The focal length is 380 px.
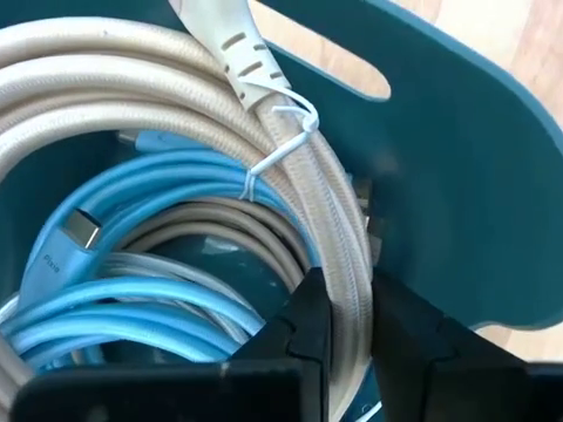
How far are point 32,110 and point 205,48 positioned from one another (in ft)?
0.146

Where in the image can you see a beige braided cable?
(143,81)

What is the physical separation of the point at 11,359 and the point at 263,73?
0.376ft

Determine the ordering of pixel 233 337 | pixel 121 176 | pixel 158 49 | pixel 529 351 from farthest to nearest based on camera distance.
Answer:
pixel 529 351, pixel 121 176, pixel 233 337, pixel 158 49

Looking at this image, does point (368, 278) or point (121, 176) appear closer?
point (368, 278)

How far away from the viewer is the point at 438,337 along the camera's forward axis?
0.064 m

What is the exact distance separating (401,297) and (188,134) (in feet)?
0.200

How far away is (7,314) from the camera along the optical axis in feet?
0.454

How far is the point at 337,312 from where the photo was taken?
0.087 m

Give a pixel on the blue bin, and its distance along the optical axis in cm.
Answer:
[483, 176], 9.9 cm

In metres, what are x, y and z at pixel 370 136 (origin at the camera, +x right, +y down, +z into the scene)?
(0.031, -0.026, 0.130)

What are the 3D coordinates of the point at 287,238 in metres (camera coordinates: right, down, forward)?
(0.003, 0.013, 0.178)

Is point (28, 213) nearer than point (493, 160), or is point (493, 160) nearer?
point (493, 160)

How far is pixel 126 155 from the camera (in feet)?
0.627

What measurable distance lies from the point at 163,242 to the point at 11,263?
63mm

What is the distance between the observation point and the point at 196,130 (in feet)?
0.289

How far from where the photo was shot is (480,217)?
0.343ft

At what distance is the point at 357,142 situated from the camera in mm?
137

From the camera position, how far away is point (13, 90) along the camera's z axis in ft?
0.290
